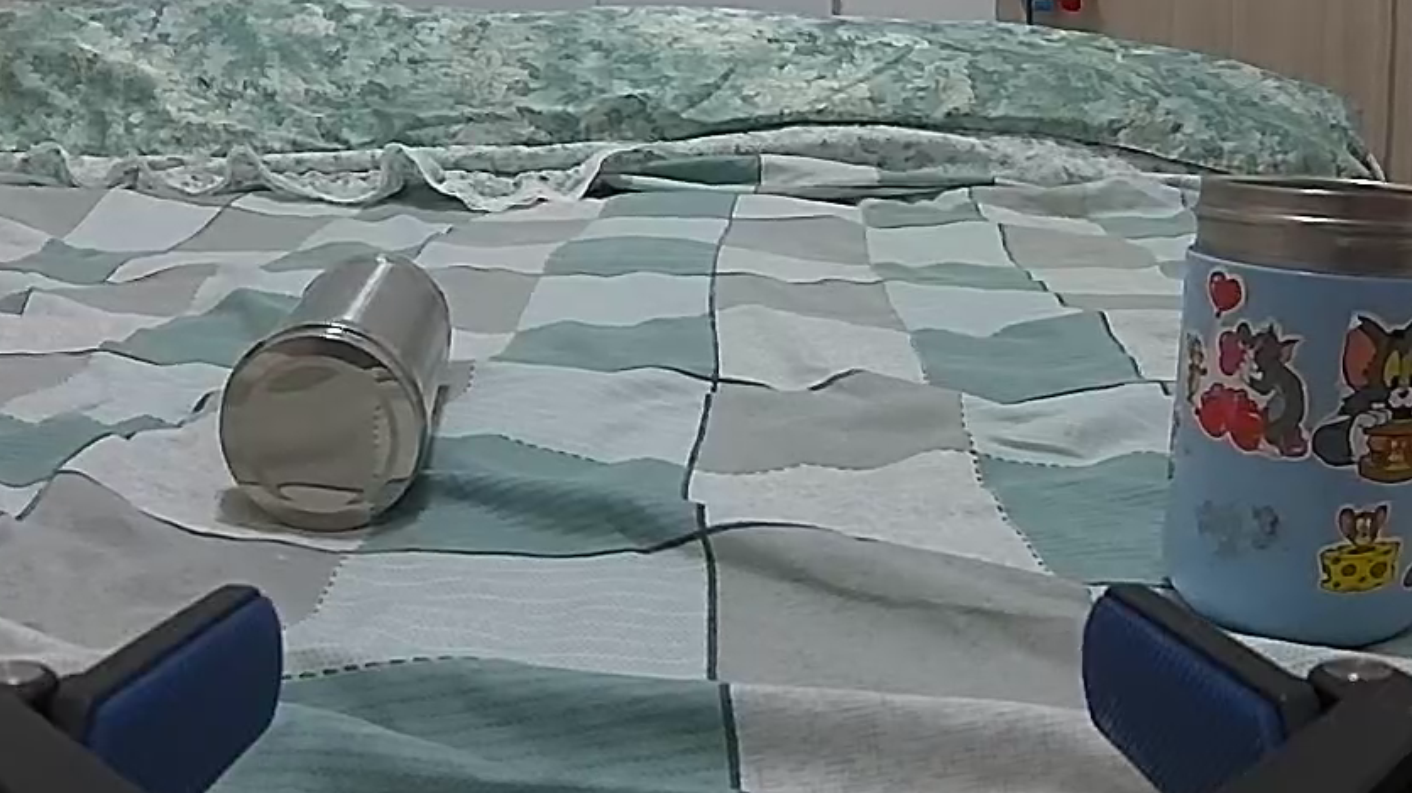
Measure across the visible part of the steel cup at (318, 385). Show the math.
True size ≈ 6.2 cm
Edges: (236, 366), (437, 414)
Size in the image = √((437 - 236)² + (414 - 366)²) = 207 px
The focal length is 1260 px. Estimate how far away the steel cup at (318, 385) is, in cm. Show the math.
Distance = focal length · true size / size in the image = 1260 · 6.2 / 207 = 37.7 cm
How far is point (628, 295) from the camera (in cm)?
68.0
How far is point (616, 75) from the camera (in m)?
1.152
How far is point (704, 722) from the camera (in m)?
0.229
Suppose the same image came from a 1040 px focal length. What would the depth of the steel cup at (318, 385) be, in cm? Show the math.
Distance = focal length · true size / size in the image = 1040 · 6.2 / 207 = 31.1 cm
